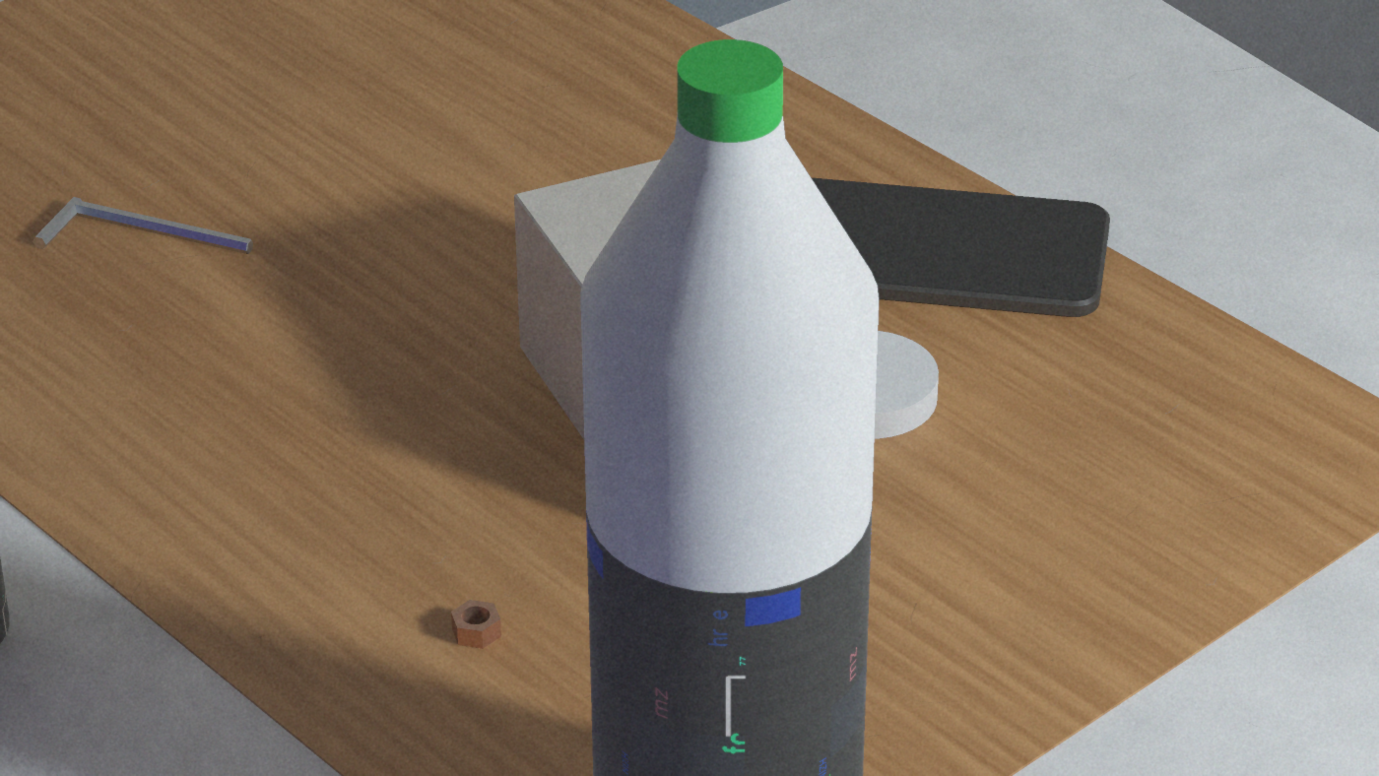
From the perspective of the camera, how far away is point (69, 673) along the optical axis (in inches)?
49.91

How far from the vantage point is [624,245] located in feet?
3.368

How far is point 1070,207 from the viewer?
4.889 ft

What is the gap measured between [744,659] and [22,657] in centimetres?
32.6

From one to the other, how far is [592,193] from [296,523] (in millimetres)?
174

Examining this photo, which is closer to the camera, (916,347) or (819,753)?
(819,753)

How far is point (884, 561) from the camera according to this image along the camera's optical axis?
1.314 meters

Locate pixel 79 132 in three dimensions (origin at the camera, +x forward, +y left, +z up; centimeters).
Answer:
(155.6, 26.7, 11.2)

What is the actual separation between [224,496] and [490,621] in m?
0.135

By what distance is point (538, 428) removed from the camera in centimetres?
138.1

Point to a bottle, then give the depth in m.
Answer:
(729,451), 1.027 m

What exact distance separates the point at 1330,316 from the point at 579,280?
0.321 meters

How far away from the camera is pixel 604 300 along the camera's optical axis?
1030 millimetres

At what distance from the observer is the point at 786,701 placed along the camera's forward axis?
108.8cm

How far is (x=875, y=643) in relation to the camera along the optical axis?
1.277 metres

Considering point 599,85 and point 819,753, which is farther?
point 599,85

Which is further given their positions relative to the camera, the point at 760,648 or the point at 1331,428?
the point at 1331,428

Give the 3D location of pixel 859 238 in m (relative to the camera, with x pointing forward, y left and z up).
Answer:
(1.472, -0.070, 0.062)

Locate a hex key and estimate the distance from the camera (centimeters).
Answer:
[139,224], 149.1 centimeters
